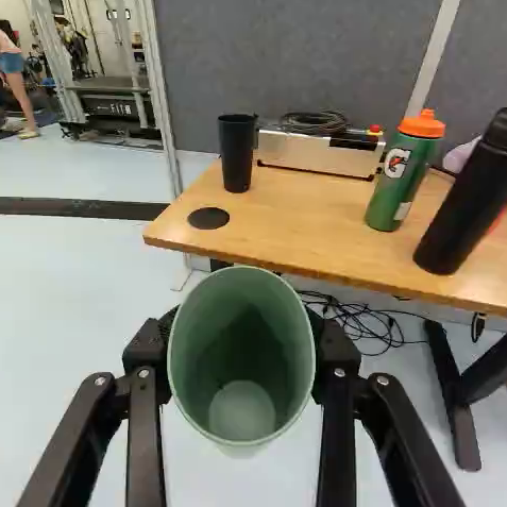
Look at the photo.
> Should a centred tool travel away from or towards the right side of the frame to grab the tall black bottle at [502, 161]?
Towards.
> Which way should the tall black bottle at [502, 161] slide to get farther from the centre of the photo, left or right?
Right.
